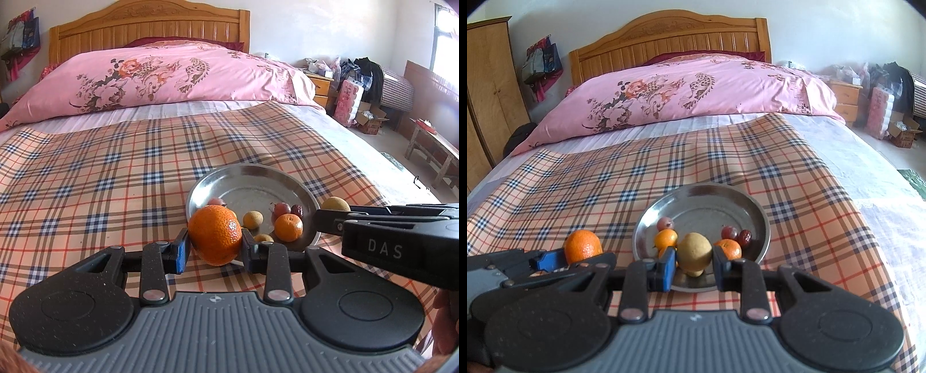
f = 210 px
i need the depth for the plaid cloth at pixel (x=86, y=178) -> 394 mm
How far does the plaid cloth at pixel (x=86, y=178) sit from the pink quilt at pixel (x=172, y=72)? -> 593 mm
Let me know how far beyond the spot at (x=321, y=142) the pink quilt at pixel (x=172, y=72) sits along the viewing direction. -> 312 mm
